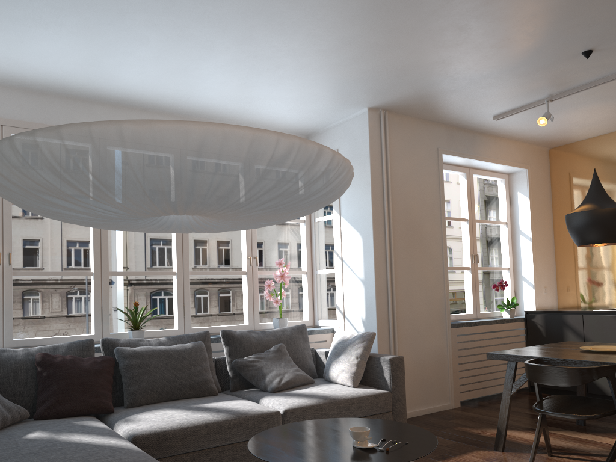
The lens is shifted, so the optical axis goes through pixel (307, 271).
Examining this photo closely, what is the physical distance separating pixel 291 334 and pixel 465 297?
79.7ft

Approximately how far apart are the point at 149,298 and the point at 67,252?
9888 millimetres

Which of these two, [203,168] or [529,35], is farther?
[529,35]

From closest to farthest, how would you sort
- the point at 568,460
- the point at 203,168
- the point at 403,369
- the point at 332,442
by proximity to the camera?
the point at 203,168 < the point at 332,442 < the point at 568,460 < the point at 403,369

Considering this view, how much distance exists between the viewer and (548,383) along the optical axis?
3122 mm

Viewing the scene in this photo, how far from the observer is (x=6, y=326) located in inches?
153

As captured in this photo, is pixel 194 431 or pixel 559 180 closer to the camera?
pixel 194 431

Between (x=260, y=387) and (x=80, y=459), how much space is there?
172 centimetres

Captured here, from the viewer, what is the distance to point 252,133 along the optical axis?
1.62m

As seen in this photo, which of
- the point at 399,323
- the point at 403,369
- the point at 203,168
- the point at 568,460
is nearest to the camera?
the point at 203,168

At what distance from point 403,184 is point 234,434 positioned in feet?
9.31

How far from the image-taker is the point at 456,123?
5.28 m

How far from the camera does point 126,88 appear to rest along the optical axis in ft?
13.5

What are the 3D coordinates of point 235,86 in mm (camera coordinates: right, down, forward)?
(-568, -1446, 4165)

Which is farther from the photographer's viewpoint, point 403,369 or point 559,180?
point 559,180

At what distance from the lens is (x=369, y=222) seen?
4.74m

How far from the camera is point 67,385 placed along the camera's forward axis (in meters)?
3.31

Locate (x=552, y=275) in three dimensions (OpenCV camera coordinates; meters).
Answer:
(2.87, 0.06, 6.24)

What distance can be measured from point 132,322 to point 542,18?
11.7 feet

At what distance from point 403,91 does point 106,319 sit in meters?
3.06

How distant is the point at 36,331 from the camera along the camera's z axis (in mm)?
52615

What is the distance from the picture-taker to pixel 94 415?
3.54 meters

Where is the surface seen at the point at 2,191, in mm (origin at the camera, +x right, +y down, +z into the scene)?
(-1093, -284, 1901)
